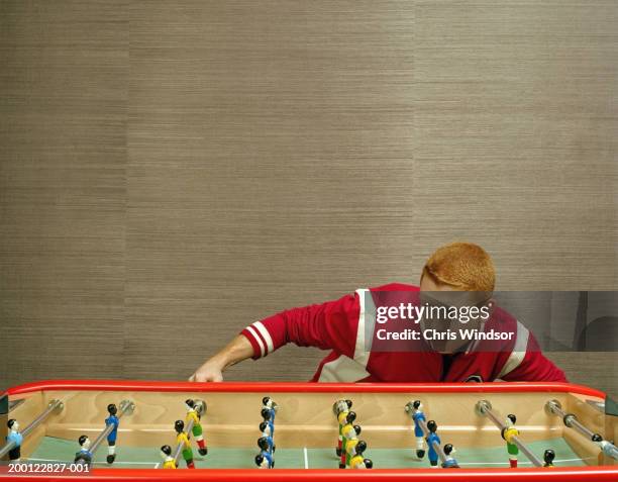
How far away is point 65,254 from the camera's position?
290cm

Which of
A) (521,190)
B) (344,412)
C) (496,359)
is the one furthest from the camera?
(521,190)

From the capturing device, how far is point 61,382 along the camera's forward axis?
1529 millimetres

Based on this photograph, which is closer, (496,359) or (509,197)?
(496,359)

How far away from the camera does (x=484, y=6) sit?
289cm

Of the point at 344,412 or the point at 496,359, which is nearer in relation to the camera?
the point at 344,412

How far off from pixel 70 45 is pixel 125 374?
1531 millimetres

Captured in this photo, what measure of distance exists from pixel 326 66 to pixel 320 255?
865mm

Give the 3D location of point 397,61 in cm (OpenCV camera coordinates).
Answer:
(41, -82, 289)

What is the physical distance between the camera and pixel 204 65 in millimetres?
2879

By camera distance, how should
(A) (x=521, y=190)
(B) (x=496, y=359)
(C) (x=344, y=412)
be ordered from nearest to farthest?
1. (C) (x=344, y=412)
2. (B) (x=496, y=359)
3. (A) (x=521, y=190)

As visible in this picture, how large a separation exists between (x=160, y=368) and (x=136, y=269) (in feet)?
1.54

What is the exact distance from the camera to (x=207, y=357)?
291cm

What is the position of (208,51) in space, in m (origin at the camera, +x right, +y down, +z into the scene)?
(-0.46, -0.87, 2.88)

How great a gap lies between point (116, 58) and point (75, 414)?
190cm

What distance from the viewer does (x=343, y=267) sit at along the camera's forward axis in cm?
289

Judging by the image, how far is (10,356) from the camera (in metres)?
2.91

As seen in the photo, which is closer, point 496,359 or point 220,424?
point 220,424

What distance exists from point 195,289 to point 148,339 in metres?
0.32

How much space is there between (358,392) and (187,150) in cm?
170

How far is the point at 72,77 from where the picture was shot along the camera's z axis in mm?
2885

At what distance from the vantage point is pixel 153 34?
288 centimetres

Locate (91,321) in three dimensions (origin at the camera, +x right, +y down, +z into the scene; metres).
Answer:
(-1.00, 0.37, 2.90)
